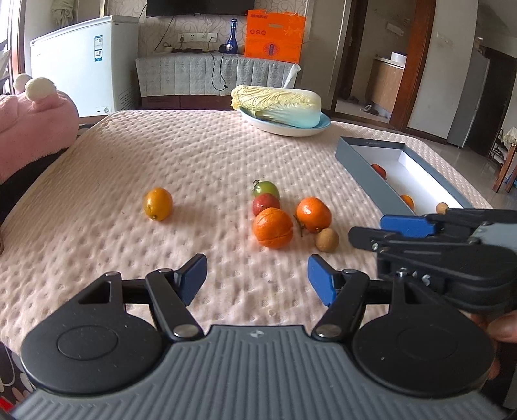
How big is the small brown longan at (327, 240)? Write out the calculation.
Actual span ≈ 2.5 cm
Edges: (314, 240), (339, 240)
Apparent span = 339 − 314 = 25 px
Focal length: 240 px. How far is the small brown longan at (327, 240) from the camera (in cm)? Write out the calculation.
Distance from the camera = focal length × actual span ÷ apparent span = 240 × 2.5 ÷ 25 = 24.0 cm
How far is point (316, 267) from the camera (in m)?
0.124
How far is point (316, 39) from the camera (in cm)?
172.5
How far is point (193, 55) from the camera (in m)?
1.491
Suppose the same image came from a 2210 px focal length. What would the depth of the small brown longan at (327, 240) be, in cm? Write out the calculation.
Distance from the camera = focal length × actual span ÷ apparent span = 2210 × 2.5 ÷ 25 = 221.0 cm
